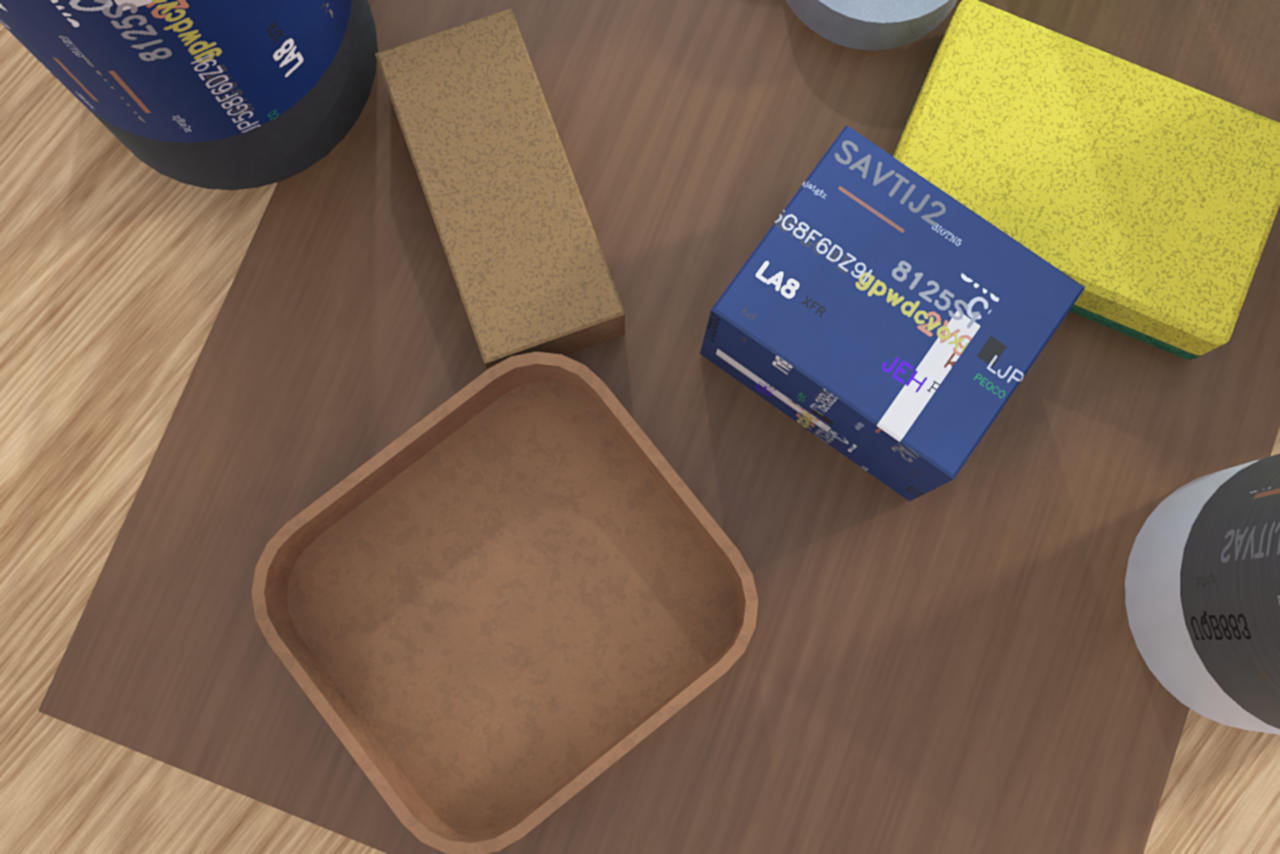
Measure the straight-line distance from the box near [502, 191] to the sponge near [1101, 173]. In inches, please. Round it. Answer in a sentence. The Euclidean distance from the box near [502, 191] to the sponge near [1101, 173] measures 7in.
What's the depth to the sponge near [1101, 173] (inches)? Round it. Answer in a sentence. From the lens, the sponge near [1101, 173] is about 15in away.
distance from camera to the spot at pixel [622, 668] (inches)? Round it. Answer in a sentence. In this image, the depth of the spot at pixel [622, 668] is roughly 15in.
How far into the scene is the tray near [504, 602], counting from the camera (inches)? Round it. Answer in a sentence. The tray near [504, 602] sits 15in from the camera.
